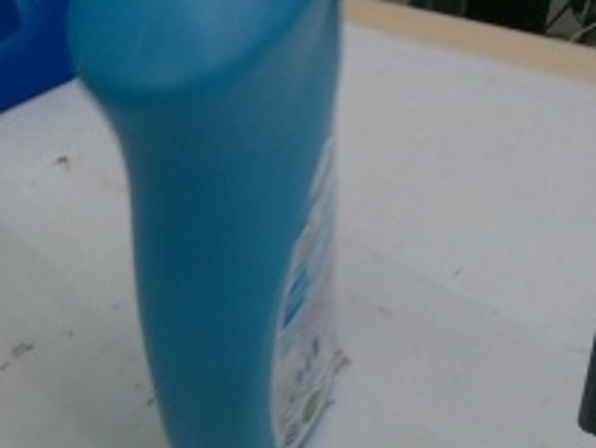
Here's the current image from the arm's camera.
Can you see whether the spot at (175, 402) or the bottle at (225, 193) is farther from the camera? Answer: the spot at (175, 402)
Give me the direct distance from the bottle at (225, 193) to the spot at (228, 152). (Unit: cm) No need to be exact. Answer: 1 cm
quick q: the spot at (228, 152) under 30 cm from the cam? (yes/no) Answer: yes
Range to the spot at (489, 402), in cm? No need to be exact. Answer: 23 cm
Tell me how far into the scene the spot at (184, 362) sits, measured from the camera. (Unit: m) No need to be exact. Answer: 0.16 m
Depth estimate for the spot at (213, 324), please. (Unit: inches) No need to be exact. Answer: 6 in
